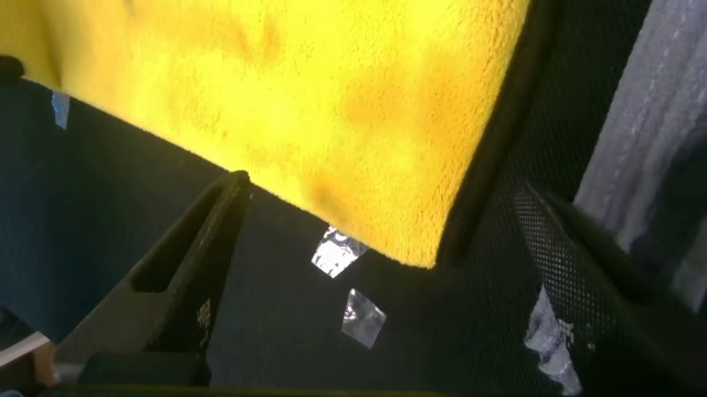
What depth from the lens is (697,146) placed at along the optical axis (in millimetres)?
93

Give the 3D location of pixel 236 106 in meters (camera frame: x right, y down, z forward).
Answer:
(-0.051, -0.043, 0.160)

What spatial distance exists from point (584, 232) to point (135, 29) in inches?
8.08

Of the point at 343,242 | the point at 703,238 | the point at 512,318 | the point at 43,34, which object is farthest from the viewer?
the point at 43,34

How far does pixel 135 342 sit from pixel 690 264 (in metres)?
0.141

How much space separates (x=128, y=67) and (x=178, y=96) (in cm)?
3.6

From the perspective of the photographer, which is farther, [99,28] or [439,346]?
[99,28]

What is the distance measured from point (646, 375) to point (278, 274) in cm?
15.0

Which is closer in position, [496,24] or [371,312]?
[496,24]

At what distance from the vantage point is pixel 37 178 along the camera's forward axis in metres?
0.251

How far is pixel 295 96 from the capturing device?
5.80 inches

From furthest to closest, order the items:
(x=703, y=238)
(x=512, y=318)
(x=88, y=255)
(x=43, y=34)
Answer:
(x=88, y=255), (x=43, y=34), (x=512, y=318), (x=703, y=238)

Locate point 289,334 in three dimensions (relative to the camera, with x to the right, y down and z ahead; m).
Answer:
(-0.033, 0.071, 0.193)

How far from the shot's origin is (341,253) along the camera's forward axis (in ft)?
0.547

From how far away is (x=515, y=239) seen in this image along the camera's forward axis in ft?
0.438

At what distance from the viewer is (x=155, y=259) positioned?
8.4 centimetres

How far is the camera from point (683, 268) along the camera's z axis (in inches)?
4.01

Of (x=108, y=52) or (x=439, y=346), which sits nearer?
(x=439, y=346)

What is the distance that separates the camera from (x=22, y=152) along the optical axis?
9.83 inches

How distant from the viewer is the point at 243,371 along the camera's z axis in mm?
216

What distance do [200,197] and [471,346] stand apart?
12.4 cm

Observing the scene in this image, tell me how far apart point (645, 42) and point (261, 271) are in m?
0.177

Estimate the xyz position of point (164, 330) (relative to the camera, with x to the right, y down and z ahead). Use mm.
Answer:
(-36, 25, 69)
